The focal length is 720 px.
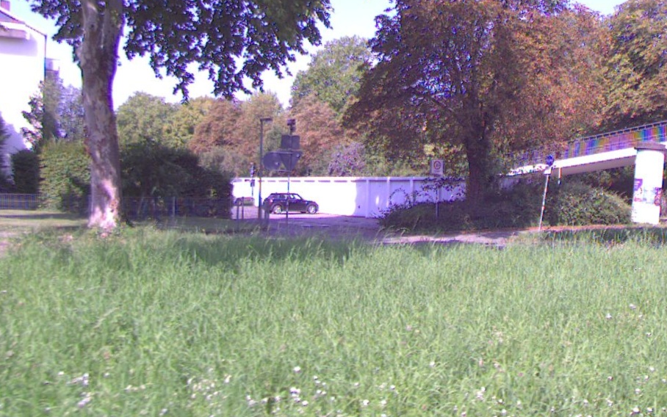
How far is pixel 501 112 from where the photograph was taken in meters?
29.0

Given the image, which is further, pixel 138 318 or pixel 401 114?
pixel 401 114

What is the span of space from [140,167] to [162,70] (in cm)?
564

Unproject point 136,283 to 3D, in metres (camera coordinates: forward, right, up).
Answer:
(6.85, -1.74, -0.64)

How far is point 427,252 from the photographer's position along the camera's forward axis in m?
9.22

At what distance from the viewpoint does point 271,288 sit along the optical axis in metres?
6.94

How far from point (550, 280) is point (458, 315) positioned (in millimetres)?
2739

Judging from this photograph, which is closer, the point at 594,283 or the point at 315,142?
the point at 594,283

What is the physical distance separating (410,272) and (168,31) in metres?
18.7

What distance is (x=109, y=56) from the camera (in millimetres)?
19336

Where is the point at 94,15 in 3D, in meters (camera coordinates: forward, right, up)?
(18.50, -5.73, 4.51)

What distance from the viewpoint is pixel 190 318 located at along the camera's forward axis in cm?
489

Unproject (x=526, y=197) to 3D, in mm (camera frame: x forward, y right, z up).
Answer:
(31441, 8618, 438)

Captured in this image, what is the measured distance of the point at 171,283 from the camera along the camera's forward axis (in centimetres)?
641

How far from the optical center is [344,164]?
5980cm

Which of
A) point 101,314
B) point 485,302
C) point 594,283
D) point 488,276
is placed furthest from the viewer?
point 488,276

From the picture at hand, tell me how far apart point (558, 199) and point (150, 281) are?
2689 cm

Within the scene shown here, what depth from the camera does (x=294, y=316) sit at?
19.6ft

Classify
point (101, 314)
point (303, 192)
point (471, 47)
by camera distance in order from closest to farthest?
point (101, 314) < point (471, 47) < point (303, 192)

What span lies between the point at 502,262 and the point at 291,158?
15.6m

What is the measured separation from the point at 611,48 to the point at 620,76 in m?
6.13

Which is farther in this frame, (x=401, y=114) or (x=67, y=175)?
(x=67, y=175)

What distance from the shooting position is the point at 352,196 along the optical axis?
48.5 meters
